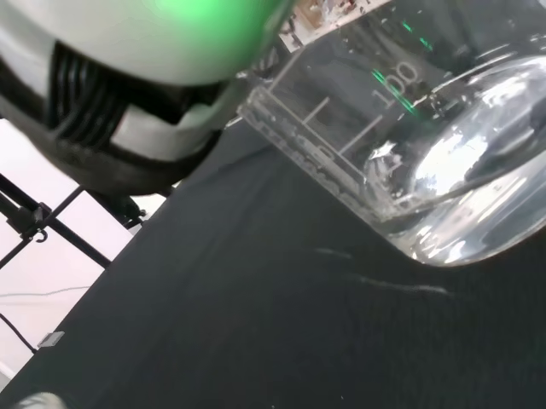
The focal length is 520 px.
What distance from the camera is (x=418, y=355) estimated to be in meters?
0.221

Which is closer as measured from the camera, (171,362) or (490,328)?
(490,328)

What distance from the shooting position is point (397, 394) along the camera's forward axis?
0.213m

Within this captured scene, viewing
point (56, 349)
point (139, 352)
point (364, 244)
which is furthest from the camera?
point (56, 349)

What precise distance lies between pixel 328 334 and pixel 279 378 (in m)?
0.034

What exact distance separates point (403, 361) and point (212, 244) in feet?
0.918

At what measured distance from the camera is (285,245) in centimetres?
37.9

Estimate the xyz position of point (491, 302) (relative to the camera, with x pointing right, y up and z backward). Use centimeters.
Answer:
(9.0, -4.0, -21.8)

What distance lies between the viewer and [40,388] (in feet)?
1.555

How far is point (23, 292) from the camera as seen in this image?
1.612 m

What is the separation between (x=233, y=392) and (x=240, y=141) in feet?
1.555

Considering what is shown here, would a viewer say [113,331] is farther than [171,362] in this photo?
Yes

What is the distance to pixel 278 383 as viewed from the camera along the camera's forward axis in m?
0.266

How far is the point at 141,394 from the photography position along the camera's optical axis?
1.137 feet

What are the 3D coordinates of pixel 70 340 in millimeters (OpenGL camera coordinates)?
(-203, -135, -522)

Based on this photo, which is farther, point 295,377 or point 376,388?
point 295,377

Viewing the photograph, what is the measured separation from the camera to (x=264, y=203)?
0.471 meters

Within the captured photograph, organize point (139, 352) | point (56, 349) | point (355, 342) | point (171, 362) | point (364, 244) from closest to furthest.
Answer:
point (355, 342) < point (364, 244) < point (171, 362) < point (139, 352) < point (56, 349)

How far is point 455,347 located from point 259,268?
0.611 feet

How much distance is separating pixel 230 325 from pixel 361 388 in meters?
0.131

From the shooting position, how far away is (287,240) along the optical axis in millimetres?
383

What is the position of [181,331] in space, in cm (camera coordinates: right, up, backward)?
(-6.9, -9.2, -38.1)

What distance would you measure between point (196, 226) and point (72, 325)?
0.558ft
